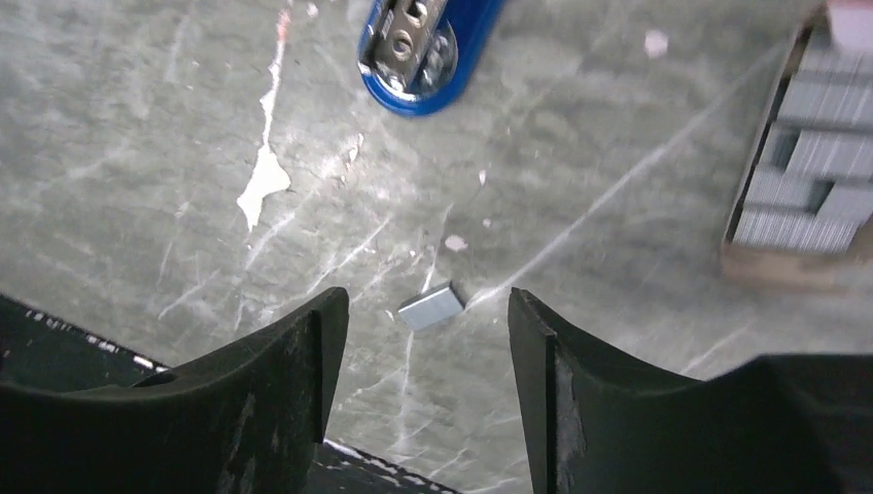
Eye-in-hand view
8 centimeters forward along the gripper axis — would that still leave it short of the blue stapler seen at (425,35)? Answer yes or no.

No.

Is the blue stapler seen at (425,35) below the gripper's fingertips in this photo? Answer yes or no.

No.

